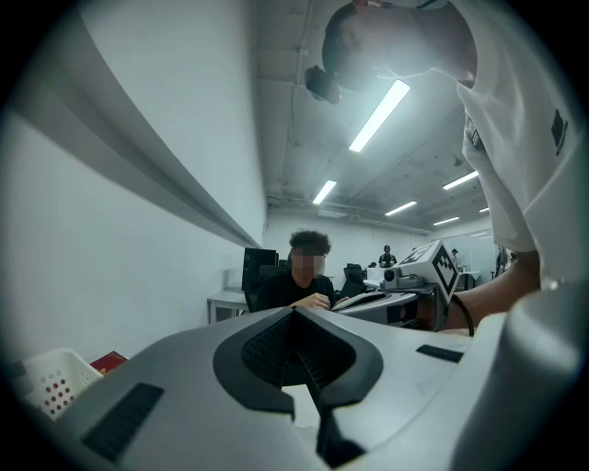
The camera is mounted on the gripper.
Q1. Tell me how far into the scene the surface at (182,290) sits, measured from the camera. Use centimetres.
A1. 72.6 centimetres

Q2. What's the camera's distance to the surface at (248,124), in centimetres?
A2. 148.3 centimetres

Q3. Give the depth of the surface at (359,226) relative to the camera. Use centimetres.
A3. 536.1 centimetres

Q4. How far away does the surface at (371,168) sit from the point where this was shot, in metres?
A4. 2.984 metres

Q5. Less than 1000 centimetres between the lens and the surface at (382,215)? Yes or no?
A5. yes

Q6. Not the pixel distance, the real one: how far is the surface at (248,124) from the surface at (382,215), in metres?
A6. 5.593 metres

